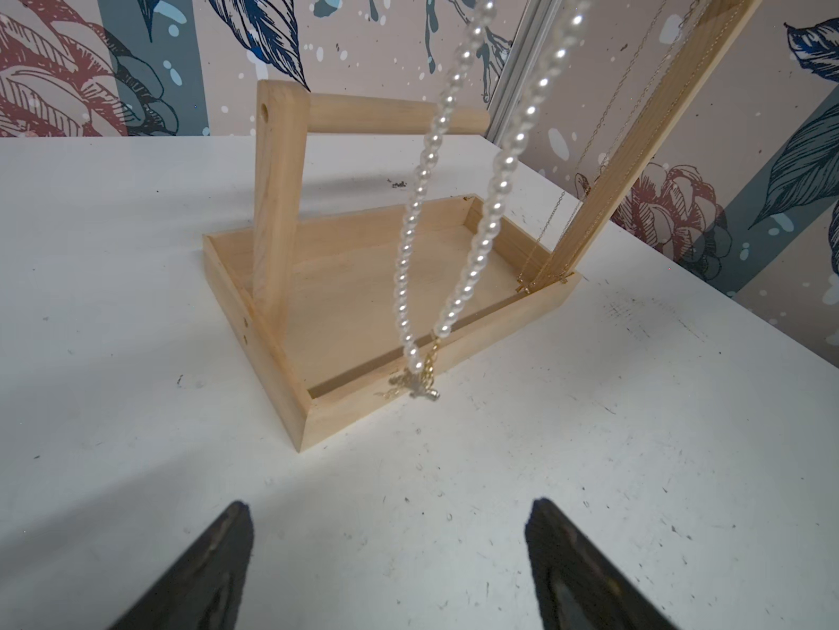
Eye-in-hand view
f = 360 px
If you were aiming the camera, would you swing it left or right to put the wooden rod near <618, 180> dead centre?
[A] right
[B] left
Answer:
A
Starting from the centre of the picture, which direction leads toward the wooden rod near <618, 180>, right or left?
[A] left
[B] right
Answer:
B
